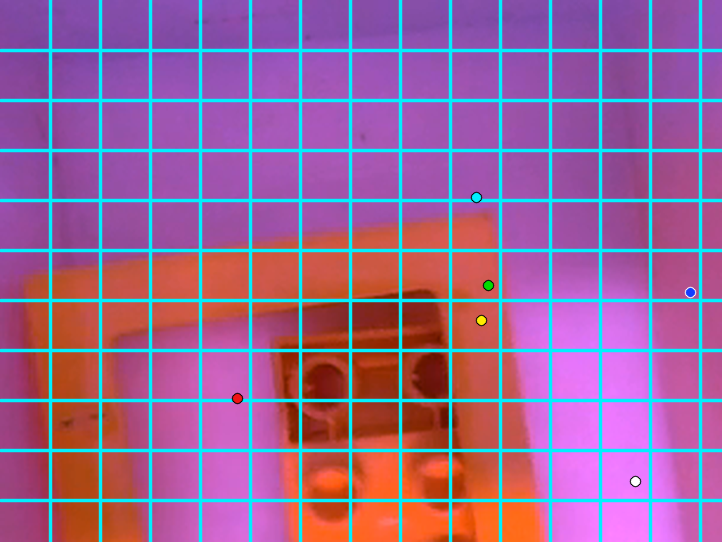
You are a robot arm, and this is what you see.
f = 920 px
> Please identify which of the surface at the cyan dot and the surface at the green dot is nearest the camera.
The surface at the green dot.
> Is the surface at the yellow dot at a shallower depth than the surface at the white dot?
Yes.
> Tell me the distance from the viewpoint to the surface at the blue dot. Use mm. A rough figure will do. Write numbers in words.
One hundred forty-four millimetres.
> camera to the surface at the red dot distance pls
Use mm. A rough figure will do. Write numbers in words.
One hundred fifty-six millimetres.
